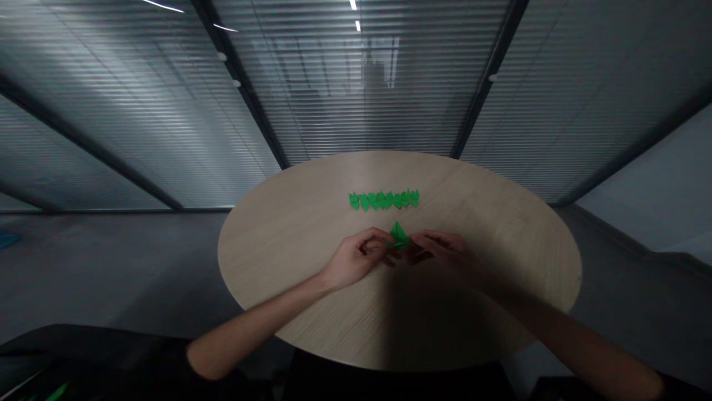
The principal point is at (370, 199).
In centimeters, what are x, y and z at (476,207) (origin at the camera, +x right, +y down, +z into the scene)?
(28.5, 2.8, 46.7)

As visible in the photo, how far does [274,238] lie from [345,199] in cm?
21.5

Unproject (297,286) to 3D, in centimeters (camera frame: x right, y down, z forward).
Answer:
(-10.3, 16.2, 24.6)

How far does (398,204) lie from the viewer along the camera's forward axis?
470 millimetres

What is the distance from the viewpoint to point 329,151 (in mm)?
1159

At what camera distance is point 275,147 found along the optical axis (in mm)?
1057

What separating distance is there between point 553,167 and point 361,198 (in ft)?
4.88

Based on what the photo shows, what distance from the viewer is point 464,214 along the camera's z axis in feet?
1.46

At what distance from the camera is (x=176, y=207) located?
5.643 feet

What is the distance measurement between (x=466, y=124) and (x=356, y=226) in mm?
993

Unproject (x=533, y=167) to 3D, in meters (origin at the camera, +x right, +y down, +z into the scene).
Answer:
(1.111, -0.298, 1.181)

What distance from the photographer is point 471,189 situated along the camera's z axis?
0.54 metres

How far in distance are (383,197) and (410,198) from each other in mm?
73

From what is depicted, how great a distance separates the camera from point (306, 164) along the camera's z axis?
0.74 metres

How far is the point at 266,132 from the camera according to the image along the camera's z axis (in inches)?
38.70

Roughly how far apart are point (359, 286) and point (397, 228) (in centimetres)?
14.3

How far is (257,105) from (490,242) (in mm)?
1239

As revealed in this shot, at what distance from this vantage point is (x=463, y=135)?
0.99 meters
